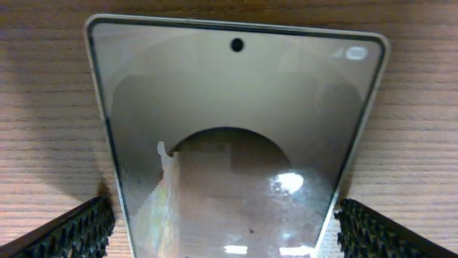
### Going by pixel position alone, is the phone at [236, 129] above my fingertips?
yes

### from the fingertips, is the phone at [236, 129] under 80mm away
yes

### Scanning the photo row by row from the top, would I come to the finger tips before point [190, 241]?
yes

